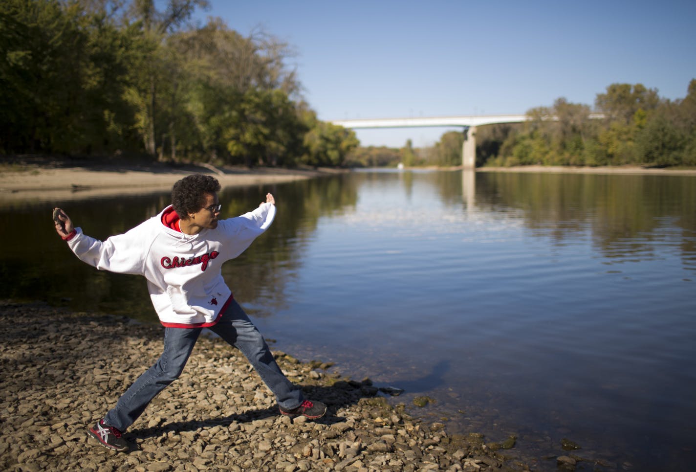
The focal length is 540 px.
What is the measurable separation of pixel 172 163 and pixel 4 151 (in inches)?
595

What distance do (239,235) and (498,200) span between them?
29999 mm

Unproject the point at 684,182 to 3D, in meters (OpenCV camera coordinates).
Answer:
(31.47, -5.03, 50.12)

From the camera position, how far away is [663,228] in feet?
61.8

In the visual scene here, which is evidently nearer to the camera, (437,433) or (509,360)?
(437,433)

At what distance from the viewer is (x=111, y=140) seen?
43.1 meters

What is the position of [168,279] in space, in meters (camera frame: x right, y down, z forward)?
(-1.39, 0.33, 4.15)

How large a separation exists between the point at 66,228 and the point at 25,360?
10.3 feet

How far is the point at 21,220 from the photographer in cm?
1912

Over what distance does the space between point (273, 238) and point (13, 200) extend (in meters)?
16.8

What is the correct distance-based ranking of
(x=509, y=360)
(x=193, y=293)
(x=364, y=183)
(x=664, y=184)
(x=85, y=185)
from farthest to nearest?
(x=364, y=183)
(x=664, y=184)
(x=85, y=185)
(x=509, y=360)
(x=193, y=293)

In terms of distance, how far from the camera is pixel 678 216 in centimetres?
2214

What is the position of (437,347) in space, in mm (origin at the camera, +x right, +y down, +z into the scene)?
(1209, 1495, 7215)

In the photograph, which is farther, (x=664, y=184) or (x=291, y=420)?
(x=664, y=184)

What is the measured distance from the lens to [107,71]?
41.0 m

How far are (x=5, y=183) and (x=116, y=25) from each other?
25.3 m

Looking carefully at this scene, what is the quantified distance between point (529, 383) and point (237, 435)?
11.0ft

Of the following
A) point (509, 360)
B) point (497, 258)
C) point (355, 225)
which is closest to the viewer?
point (509, 360)

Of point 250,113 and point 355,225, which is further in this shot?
point 250,113

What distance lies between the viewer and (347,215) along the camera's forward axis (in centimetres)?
2428

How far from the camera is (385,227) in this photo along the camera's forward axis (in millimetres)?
20344

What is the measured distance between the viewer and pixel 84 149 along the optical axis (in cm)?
4266

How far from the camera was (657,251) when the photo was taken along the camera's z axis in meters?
14.5
